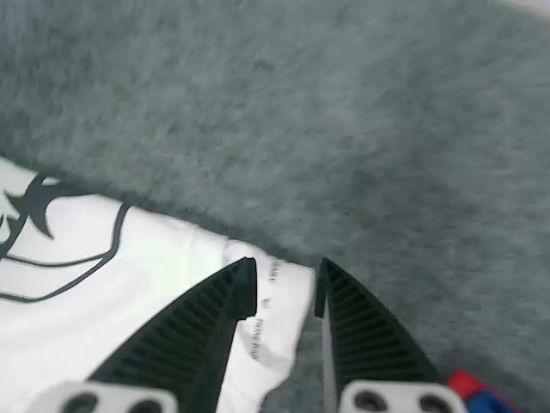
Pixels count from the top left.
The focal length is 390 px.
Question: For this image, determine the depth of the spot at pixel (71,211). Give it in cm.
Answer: Approximately 22 centimetres.

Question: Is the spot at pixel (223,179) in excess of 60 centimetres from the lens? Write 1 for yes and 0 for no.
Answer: 0

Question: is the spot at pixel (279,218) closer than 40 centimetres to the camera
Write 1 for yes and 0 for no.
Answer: 1

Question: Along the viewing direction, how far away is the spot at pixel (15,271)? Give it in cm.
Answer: Approximately 21 centimetres.

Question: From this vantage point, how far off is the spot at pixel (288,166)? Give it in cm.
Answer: Approximately 24 centimetres.

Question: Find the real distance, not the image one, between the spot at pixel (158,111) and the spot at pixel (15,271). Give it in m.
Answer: Approximately 0.12 metres.

